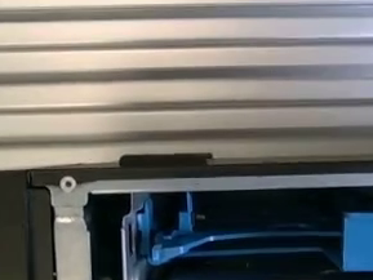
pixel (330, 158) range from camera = 33.0 cm.
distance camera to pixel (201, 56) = 33.6 cm.
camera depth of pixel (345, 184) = 15.8 cm.
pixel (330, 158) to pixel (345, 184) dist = 17.8 cm.
